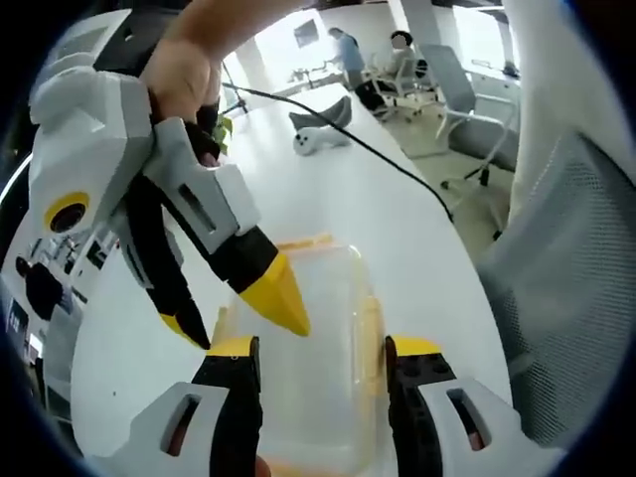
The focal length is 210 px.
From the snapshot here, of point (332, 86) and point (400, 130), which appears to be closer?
point (332, 86)

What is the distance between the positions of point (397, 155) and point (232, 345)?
39.1 centimetres

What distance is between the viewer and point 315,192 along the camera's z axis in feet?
1.14

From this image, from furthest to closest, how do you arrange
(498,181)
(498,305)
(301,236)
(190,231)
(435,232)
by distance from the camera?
1. (498,181)
2. (301,236)
3. (435,232)
4. (498,305)
5. (190,231)

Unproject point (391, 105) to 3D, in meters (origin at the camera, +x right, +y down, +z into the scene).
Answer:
(0.968, -1.902, 2.472)

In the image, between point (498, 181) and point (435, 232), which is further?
point (498, 181)

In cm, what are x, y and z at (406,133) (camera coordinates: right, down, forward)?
(91.6, -115.3, 197.8)

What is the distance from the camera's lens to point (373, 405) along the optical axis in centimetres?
13.1

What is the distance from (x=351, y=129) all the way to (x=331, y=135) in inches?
3.81

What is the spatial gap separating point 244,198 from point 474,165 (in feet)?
6.18

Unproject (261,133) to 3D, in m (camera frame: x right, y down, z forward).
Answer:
(-0.244, -0.416, 0.737)

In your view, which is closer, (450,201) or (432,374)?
(432,374)

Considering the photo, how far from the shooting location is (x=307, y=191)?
0.36m

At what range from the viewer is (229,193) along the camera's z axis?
8.5 centimetres

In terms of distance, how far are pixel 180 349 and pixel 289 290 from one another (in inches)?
9.47

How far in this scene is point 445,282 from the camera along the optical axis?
18.5cm

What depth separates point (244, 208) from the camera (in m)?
0.09

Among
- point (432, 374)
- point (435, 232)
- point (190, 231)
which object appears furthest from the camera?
point (435, 232)

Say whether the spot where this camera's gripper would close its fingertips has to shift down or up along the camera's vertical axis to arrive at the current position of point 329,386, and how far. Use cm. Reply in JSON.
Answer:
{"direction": "down", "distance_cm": 8.0}

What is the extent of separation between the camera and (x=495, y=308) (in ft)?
0.52

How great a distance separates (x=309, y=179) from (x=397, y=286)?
262 millimetres

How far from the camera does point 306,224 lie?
0.30 metres

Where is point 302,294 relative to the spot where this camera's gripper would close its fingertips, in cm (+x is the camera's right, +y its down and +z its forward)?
(-2.0, 1.1, 10.2)

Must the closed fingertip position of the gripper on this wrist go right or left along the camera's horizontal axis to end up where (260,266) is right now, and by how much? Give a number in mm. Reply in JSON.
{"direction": "left", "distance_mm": 27}

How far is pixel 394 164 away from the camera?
0.34 metres

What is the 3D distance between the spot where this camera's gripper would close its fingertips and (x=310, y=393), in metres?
0.09

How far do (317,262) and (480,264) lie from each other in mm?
193
